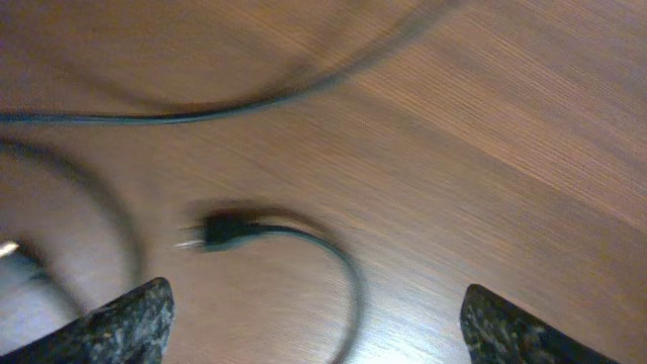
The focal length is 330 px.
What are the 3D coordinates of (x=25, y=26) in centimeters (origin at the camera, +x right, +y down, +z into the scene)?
(-17.0, -8.9, 18.6)

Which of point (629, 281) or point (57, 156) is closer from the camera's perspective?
point (57, 156)

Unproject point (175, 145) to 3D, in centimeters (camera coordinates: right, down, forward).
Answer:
(-9.3, -2.3, 20.4)

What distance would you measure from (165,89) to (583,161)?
11.13 inches

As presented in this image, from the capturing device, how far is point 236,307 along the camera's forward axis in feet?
0.740

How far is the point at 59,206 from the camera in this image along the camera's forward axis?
20.4 centimetres

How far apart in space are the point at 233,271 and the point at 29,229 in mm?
129

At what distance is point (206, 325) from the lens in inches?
8.90

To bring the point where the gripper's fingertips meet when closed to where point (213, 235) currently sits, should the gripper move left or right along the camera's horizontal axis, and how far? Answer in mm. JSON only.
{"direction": "left", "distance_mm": 72}

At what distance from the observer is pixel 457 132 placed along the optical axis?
21.7 cm

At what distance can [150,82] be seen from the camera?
7.73 inches

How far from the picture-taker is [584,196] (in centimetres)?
23.2

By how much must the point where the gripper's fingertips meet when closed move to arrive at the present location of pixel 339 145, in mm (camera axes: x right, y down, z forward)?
(11, -58, 117)

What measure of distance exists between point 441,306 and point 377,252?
2.58 inches

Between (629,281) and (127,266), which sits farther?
(629,281)

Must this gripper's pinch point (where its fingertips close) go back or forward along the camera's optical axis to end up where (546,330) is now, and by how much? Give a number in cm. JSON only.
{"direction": "back", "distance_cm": 2.7}

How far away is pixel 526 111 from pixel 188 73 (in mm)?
219

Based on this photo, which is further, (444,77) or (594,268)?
(594,268)

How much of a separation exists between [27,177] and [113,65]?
8.8 cm

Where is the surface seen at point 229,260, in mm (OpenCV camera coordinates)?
(-63, 52, 219)

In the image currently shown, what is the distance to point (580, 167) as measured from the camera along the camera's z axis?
228mm

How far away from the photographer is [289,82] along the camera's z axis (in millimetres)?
203

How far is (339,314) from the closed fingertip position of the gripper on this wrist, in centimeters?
15.1

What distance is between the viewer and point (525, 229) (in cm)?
23.3

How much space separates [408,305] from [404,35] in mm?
183
